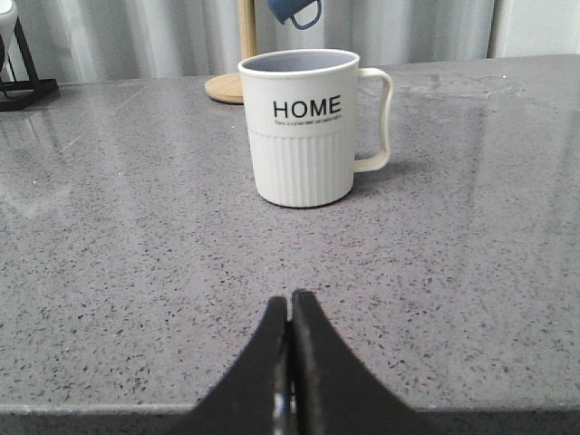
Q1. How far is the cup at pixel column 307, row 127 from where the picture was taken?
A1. 29.0 cm

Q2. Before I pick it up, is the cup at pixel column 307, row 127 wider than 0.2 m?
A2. no

